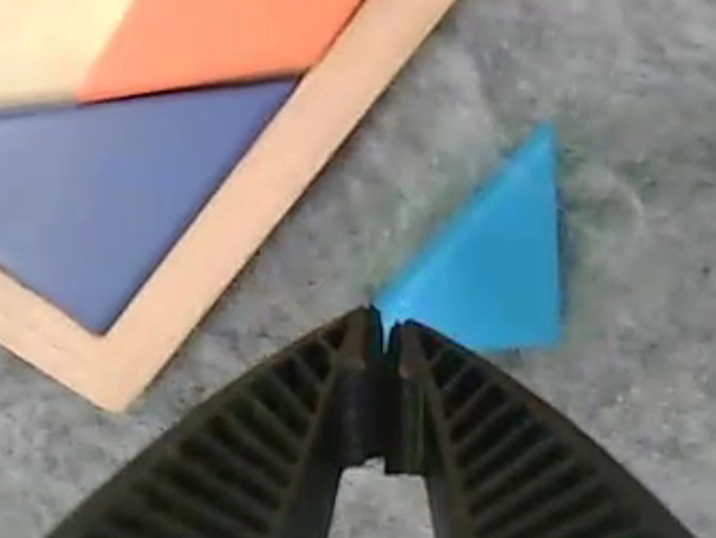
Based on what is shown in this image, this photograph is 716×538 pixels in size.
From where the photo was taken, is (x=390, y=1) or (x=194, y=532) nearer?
(x=194, y=532)

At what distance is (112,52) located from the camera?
140 millimetres

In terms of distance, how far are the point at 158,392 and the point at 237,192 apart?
40mm

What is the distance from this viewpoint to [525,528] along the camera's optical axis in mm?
93

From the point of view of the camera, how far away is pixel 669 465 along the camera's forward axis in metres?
0.170

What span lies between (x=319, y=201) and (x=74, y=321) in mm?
41

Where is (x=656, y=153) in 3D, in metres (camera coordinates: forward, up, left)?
(0.152, 0.018, -0.048)

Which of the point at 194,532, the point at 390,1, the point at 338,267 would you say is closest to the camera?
the point at 194,532

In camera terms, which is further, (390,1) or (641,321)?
(641,321)

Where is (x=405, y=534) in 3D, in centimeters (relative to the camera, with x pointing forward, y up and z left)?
(17.5, -4.6, -0.8)

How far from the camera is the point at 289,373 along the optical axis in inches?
4.64

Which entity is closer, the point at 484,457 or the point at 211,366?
the point at 484,457

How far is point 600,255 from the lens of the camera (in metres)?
0.158

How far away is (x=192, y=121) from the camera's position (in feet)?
0.473

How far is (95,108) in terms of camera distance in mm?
144

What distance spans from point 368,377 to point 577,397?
6.0 centimetres

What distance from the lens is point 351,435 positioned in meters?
0.118

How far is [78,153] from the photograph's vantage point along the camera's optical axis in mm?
146

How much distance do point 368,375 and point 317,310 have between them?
1.75 inches

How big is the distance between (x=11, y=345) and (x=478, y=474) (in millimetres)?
84

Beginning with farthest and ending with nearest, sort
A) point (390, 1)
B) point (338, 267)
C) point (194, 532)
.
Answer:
point (338, 267) > point (390, 1) > point (194, 532)

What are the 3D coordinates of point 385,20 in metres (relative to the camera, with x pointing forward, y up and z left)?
(0.139, 0.036, -0.004)

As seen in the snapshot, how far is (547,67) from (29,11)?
78 millimetres
